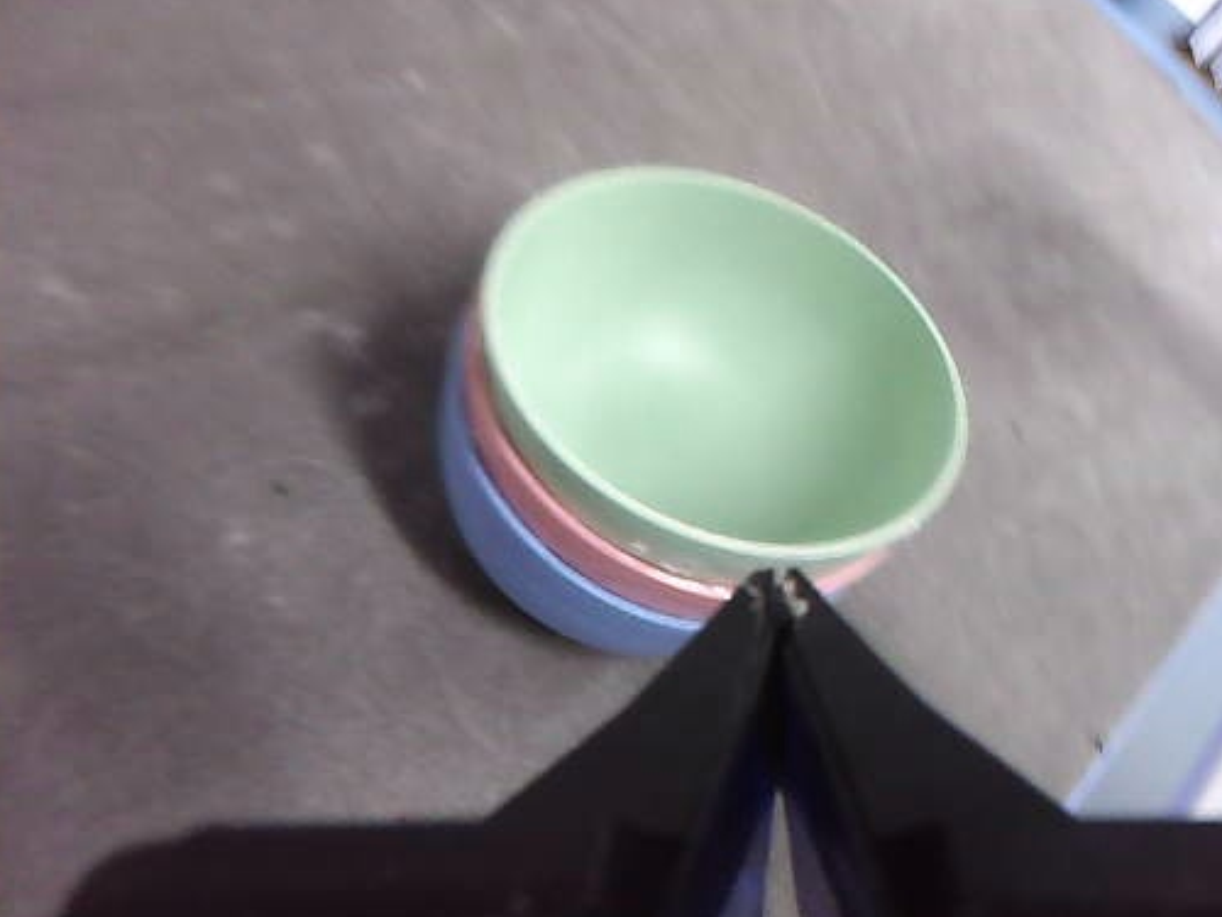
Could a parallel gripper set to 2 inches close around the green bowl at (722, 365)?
No
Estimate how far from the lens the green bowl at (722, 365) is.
Roughly 413 millimeters.
